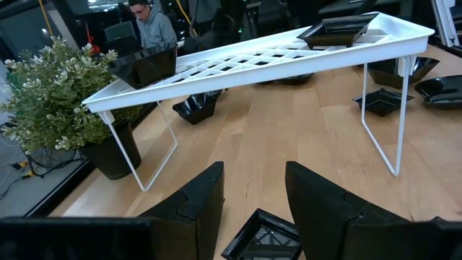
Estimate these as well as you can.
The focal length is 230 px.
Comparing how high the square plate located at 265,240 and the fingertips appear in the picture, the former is lower.
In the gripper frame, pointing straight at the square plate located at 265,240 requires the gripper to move down.
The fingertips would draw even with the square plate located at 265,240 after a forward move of 0.081 m.
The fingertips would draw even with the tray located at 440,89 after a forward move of 0.242 m.
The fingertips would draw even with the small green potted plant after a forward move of 0.190 m.
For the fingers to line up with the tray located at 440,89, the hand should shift 0.291 m right.
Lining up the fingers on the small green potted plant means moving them 0.226 m left and 0.021 m up.
